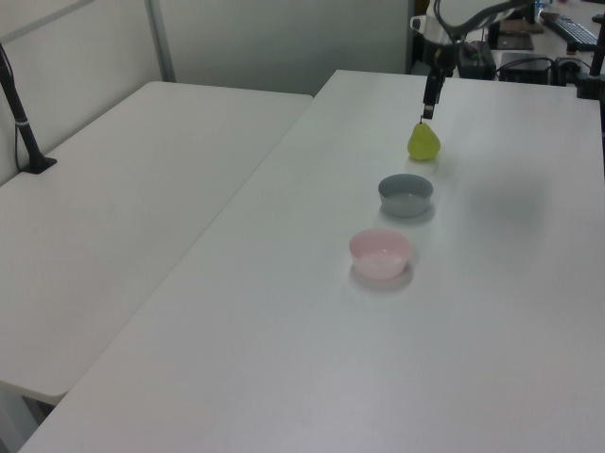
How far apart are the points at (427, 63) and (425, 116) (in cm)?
11.5
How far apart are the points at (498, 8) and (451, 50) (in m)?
0.21
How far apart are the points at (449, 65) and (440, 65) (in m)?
0.02
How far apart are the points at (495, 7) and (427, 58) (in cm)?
24.4
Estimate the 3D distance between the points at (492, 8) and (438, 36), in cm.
19.1
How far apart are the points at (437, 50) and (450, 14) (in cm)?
16.7
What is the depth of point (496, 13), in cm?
101.9
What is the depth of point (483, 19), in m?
1.04
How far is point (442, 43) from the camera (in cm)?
120.6
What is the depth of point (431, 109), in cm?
128.1
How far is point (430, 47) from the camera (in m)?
1.23
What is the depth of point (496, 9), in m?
1.01
